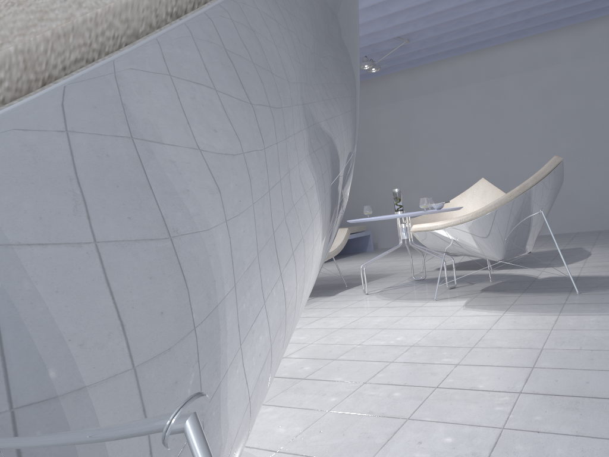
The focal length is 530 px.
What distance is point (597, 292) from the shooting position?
2828 millimetres

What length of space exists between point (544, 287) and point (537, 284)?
0.50ft

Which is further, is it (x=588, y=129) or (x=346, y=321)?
(x=588, y=129)

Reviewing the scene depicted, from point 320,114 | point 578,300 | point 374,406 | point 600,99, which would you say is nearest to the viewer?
point 320,114

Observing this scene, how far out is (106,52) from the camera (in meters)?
0.19

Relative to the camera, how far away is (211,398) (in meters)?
0.35

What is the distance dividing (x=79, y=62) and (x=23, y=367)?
0.12 m

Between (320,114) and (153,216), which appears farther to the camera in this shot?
(320,114)

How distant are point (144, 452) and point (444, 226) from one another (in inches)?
109

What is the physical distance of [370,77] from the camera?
7.47 m

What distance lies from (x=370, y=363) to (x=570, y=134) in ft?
19.0

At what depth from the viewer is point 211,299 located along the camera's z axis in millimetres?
292

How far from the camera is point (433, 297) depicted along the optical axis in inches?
129

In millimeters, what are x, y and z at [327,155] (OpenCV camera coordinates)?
(16, -49, 356)

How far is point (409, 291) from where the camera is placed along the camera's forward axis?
365 cm

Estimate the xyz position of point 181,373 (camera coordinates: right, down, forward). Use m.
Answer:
(-0.07, 0.08, 0.30)

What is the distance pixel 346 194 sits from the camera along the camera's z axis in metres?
0.46

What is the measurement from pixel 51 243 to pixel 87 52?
0.07 metres

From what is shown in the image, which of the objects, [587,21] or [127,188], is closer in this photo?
[127,188]

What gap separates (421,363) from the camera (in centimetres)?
195

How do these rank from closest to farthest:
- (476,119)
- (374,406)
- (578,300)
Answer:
(374,406) < (578,300) < (476,119)

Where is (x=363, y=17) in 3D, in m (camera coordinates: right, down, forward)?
(0.58, -2.09, 5.23)

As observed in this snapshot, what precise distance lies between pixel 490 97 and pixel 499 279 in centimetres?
417
